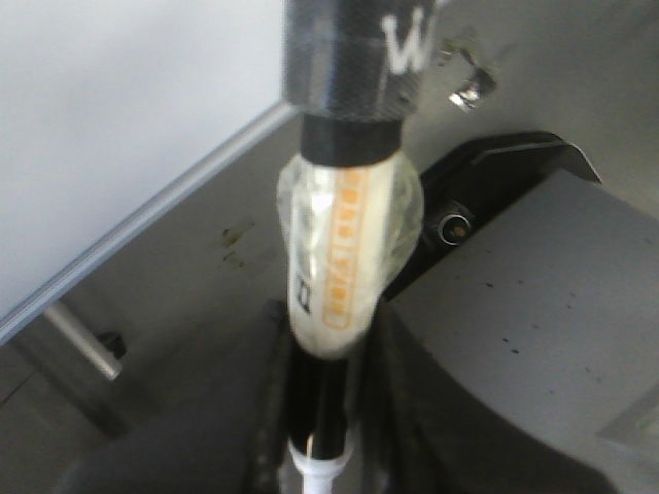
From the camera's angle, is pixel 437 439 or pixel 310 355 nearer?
pixel 437 439

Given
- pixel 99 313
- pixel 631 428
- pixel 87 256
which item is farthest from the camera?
pixel 99 313

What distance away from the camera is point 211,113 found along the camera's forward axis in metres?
0.24

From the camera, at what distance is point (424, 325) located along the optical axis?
0.75 m

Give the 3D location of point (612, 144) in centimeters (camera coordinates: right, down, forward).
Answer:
(56.7, -16.0, 102.5)

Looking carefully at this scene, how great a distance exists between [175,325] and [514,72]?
80.2 cm

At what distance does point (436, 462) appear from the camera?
0.06 meters

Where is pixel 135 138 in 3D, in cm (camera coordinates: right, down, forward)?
(-8.5, -3.8, 22.2)

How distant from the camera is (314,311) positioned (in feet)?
0.28

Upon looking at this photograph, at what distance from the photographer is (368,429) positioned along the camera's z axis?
99 millimetres

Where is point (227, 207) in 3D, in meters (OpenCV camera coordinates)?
(-0.190, -0.031, 0.927)

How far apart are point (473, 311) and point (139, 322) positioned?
1.976 ft

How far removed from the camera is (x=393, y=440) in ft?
0.25

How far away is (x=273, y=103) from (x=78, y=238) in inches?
4.64

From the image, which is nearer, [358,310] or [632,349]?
[358,310]

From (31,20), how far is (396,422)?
0.519ft

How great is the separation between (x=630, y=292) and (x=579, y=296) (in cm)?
5.6

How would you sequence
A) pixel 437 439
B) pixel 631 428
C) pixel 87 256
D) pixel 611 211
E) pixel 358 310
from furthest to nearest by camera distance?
1. pixel 611 211
2. pixel 631 428
3. pixel 87 256
4. pixel 358 310
5. pixel 437 439

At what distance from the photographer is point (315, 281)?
0.08 metres

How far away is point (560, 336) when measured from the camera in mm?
594

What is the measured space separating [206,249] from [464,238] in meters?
0.46

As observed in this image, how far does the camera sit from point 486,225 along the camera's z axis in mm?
832

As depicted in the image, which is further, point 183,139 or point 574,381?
point 574,381
